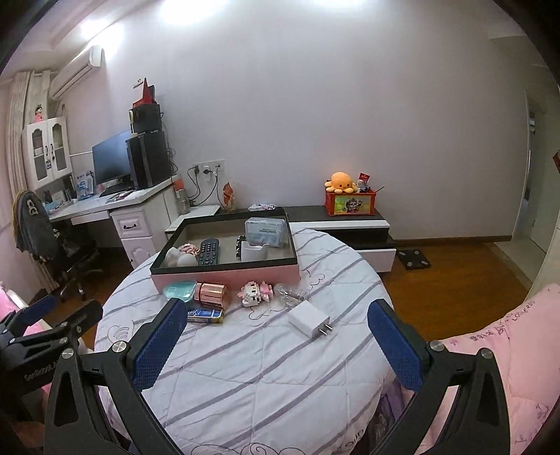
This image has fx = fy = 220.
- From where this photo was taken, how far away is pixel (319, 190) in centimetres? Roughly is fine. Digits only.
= 156
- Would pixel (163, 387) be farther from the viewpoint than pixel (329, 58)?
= no
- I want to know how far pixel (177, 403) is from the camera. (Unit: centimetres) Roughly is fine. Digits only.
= 19
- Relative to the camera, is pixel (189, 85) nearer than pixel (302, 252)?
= no
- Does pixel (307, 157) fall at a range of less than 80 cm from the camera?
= no
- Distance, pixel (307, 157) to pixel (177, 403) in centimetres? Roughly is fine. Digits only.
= 152
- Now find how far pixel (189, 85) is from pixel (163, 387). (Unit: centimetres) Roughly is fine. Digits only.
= 172
